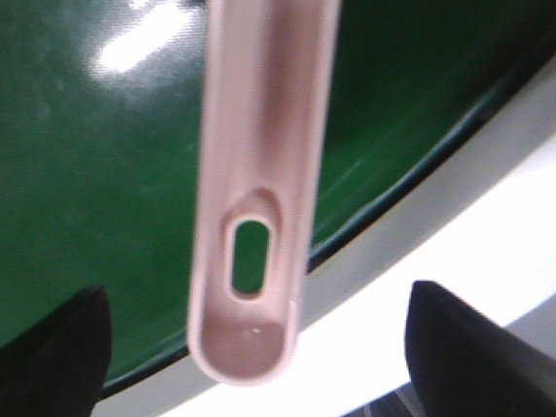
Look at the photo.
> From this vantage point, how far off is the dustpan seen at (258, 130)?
about 127 mm
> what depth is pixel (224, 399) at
about 249 mm
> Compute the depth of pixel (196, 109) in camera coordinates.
about 202 mm
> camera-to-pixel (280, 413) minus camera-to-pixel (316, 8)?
about 144 mm
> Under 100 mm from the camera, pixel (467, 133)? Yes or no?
no
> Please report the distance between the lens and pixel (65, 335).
about 95 mm
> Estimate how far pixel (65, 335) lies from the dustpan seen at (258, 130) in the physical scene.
about 67 mm
